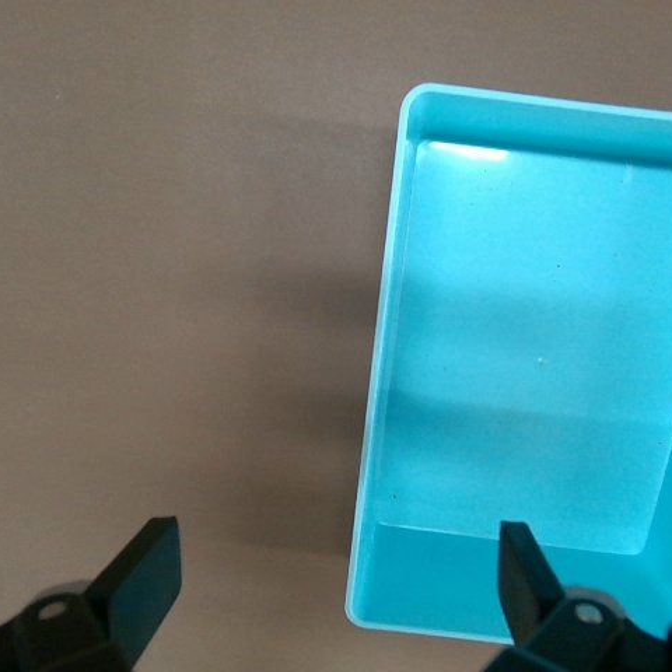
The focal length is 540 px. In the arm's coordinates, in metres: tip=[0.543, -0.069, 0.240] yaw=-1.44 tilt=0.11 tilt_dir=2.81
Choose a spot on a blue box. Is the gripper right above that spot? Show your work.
Blue box: pixel (595, 371)
Where the gripper would land: (370, 390)
Gap right in the picture ~ 0.160 m
Gap up in the picture ~ -0.017 m, after correcting for the viewing angle (in raw pixels, the point is above the landing spot)
Picture right, in the arm's axes = (cos(yaw), sin(yaw)) = (cos(-1.44), sin(-1.44)) = (0.130, -0.991)
Picture up, in the arm's axes = (-sin(yaw), cos(yaw)) = (0.991, 0.130)
Move = gap right * picture right + gap up * picture up = 0.160 * (0.130, -0.991) + (-0.017) * (0.991, 0.130) = (0.004, -0.161) m
Target = tip + move = (0.543, -0.069) + (0.004, -0.161) = (0.547, -0.230) m
Distance to move = sqrt(0.004**2 + (-0.161)**2) = 0.161 m
Lined up (within 0.02 m)? 0.161 >= 0.02, so no
